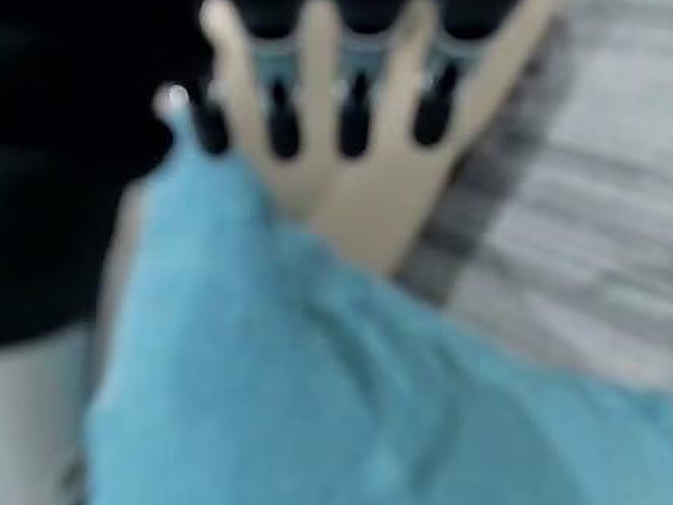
Operator: Is the spot at (64, 375) located more distant from the camera compared to the spot at (495, 2)?
Robot: Yes
Operator: Can you tell me which is farther away, the spot at (358, 8) or the spot at (45, 382)?
Robot: The spot at (45, 382)
Operator: I want to know how far the spot at (64, 375) is from the spot at (45, 302).
Robot: 2.9 cm
Operator: Compute the norm of the vector from the spot at (358, 8) to the spot at (21, 290).
Robot: 9.2 cm
Operator: Can you tell if the spot at (21, 290) is more than 20 cm away from the camera?
Robot: No
Operator: Tell me the distance from the viewpoint to the spot at (45, 302).
Robot: 11.7 cm
Operator: distance from camera to the spot at (169, 146)?
Robot: 11.1 cm
